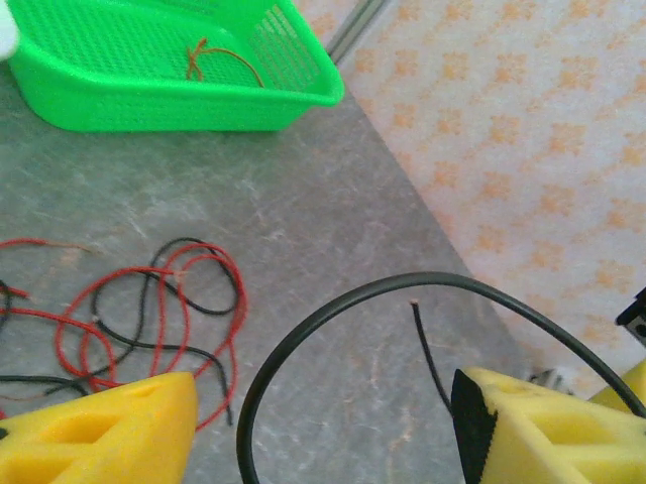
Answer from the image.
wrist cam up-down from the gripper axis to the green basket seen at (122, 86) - 5.0 cm up
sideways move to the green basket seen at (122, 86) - 15.0 cm left
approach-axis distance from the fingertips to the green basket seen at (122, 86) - 24.3 cm
